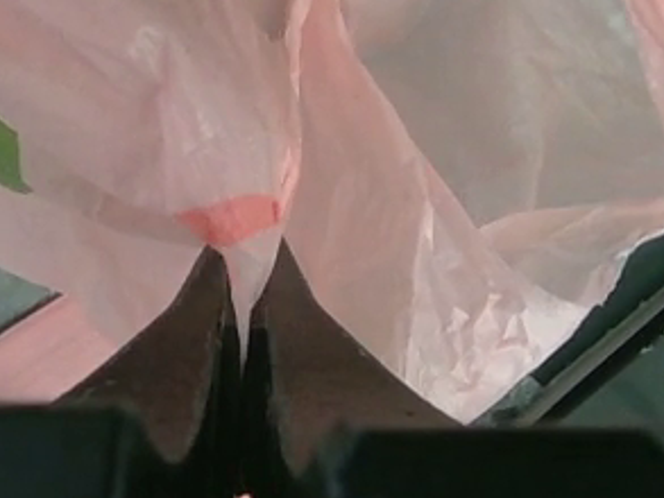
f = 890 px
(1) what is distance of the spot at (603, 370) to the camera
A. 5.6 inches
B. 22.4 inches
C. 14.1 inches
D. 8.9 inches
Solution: C
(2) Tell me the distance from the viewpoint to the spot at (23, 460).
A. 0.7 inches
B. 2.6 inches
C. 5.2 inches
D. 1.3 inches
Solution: D
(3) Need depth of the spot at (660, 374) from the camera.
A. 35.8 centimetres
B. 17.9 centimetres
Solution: A
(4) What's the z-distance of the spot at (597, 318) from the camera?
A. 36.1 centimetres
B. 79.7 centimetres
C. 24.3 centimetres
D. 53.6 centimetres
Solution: A
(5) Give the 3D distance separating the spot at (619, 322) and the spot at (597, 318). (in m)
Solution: 0.010 metres
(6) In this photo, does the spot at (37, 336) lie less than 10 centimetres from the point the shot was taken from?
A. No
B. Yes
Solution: A
